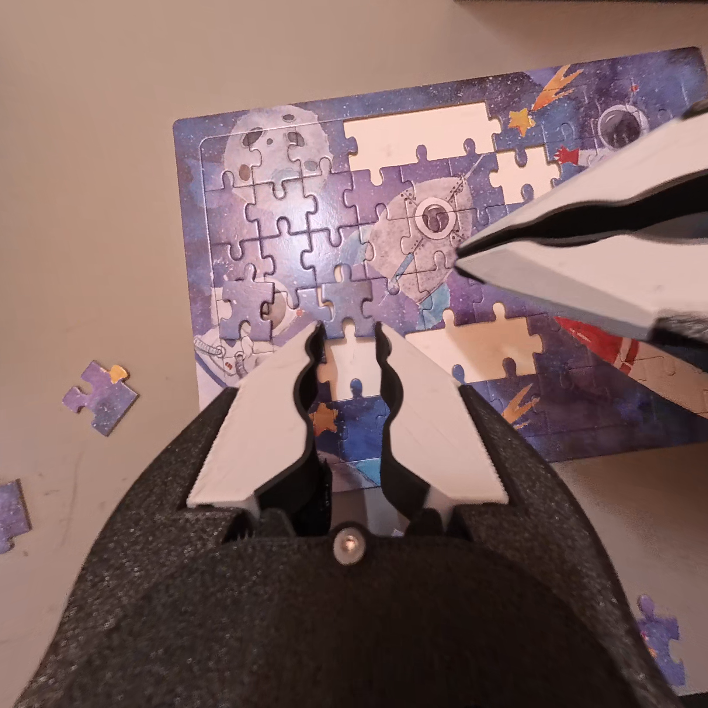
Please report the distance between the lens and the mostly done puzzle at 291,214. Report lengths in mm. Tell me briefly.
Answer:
165 mm.
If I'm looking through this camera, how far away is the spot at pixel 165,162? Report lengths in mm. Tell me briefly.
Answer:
Around 168 mm.
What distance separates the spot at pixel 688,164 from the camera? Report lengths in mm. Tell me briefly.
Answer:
About 76 mm from the camera.
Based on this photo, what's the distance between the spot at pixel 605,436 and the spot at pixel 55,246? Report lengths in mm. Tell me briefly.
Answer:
Estimated: 313 mm.
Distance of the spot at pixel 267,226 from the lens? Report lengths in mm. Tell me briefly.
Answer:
Approximately 164 mm.
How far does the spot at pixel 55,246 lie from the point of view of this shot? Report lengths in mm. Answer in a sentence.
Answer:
I'd estimate 165 mm.
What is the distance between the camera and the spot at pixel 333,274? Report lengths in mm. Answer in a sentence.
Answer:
It's about 163 mm away.
